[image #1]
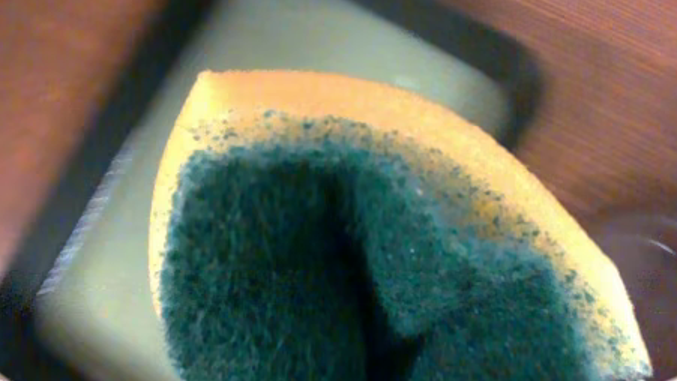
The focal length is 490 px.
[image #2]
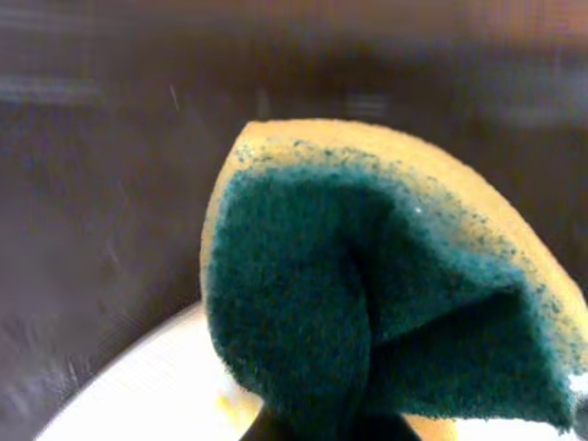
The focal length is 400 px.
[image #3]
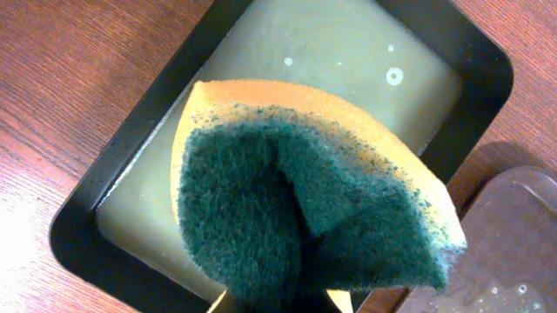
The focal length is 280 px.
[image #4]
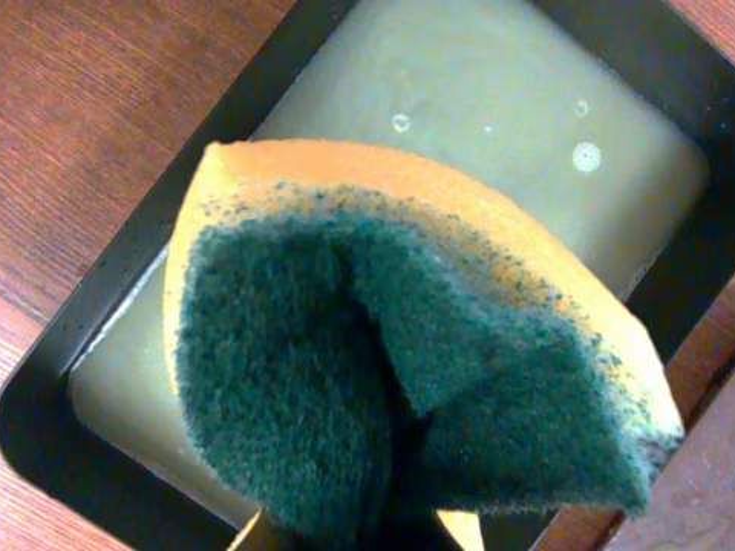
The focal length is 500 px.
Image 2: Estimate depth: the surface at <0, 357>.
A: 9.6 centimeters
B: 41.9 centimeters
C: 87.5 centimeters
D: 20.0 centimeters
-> A
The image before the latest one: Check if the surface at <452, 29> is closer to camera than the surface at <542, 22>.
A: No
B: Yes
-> B
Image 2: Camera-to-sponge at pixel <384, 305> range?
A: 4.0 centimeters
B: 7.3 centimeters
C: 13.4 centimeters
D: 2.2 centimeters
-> B
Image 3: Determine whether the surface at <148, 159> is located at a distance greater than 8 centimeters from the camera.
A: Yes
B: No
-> A
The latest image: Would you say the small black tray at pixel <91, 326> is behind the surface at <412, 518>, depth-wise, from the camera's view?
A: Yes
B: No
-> A
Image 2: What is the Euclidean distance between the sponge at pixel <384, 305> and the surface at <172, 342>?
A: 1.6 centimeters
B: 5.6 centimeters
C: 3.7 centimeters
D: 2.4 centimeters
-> B
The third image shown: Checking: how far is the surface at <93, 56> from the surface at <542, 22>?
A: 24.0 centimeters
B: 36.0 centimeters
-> B
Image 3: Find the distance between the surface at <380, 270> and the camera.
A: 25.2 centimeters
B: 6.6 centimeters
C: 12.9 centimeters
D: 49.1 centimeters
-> B
